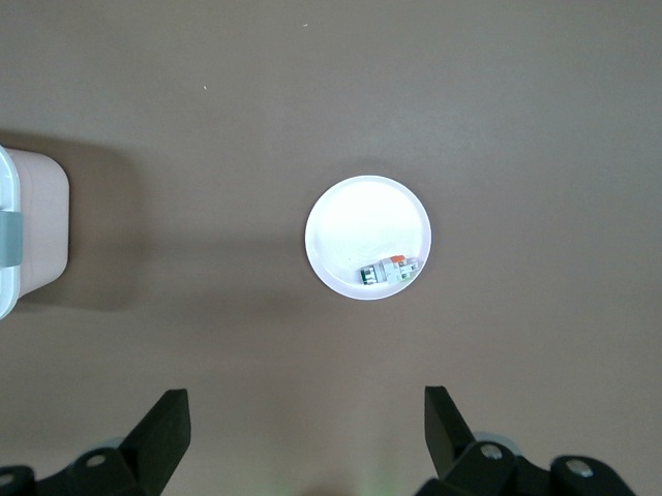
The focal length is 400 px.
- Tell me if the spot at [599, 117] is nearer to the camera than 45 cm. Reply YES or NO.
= NO
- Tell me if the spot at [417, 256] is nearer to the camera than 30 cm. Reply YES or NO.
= NO
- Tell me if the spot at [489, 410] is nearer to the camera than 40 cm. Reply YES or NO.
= NO
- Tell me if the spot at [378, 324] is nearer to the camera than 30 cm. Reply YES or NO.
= NO
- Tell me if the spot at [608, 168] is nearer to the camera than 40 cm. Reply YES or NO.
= NO
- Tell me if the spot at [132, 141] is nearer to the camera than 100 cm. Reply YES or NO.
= YES
